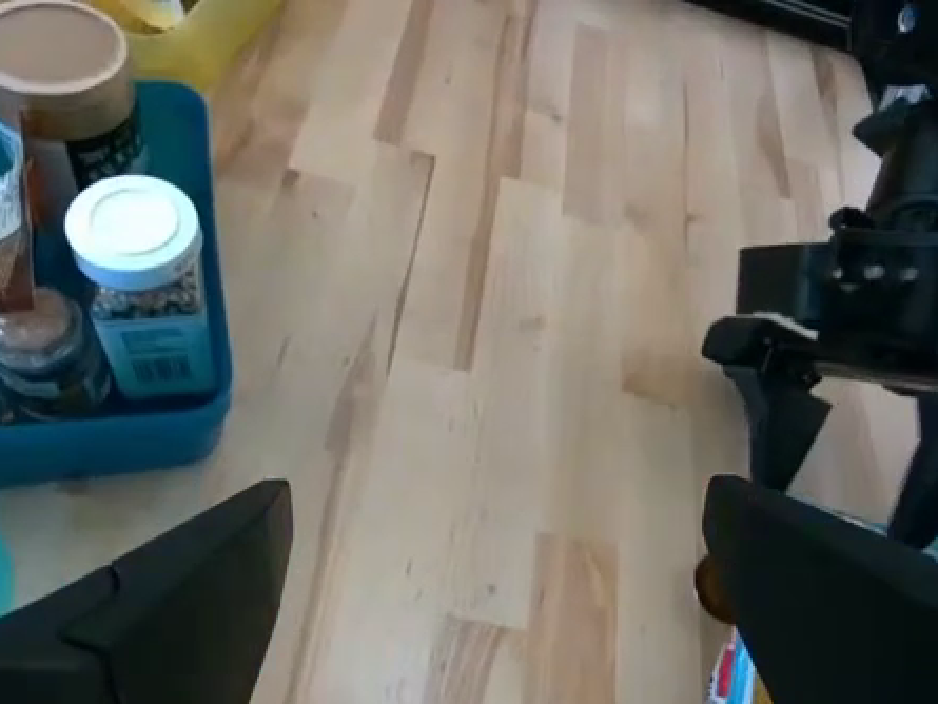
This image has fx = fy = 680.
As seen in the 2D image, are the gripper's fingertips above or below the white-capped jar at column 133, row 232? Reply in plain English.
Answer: In the 2D image, the gripper's fingertips are below the white-capped jar at column 133, row 232.
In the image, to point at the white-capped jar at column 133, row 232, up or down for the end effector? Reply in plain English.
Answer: To point straight at the white-capped jar at column 133, row 232, the robot's hand shifts in its camera picture up.
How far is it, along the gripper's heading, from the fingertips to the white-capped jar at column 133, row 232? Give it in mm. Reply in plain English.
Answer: The approach-axis offset between the TCP and the white-capped jar at column 133, row 232 is 148 millimeters.
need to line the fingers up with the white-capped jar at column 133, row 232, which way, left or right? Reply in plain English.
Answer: To bring the tool in line with the white-capped jar at column 133, row 232, nudge it left.
